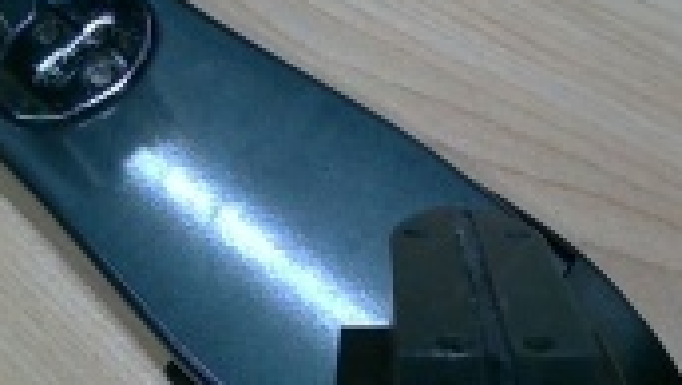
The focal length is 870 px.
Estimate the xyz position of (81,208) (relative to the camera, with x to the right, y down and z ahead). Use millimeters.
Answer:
(-39, 2, 131)

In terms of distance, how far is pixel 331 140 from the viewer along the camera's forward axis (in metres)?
0.132

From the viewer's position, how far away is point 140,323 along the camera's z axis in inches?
5.36

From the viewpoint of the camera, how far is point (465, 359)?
0.242 feet

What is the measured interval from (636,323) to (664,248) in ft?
0.132

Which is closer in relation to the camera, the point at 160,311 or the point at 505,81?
the point at 160,311

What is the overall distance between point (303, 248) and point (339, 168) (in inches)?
0.55

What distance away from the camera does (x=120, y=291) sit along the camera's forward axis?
12.6 centimetres

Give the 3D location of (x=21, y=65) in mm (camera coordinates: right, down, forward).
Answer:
(-51, -20, 141)

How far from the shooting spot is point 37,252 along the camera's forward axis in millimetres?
145

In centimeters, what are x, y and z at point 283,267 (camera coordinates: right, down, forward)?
(-0.8, 1.1, 12.3)

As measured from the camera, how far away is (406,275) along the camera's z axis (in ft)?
0.285

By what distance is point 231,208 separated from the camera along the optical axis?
128 mm

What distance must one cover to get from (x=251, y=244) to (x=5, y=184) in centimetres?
5.3

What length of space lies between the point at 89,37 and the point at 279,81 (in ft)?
0.106

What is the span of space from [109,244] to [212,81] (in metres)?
0.031

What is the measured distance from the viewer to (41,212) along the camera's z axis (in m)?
0.148

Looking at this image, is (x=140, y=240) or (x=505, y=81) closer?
(x=140, y=240)

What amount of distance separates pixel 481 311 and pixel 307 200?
0.051 m

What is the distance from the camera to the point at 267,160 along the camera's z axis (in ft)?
0.432
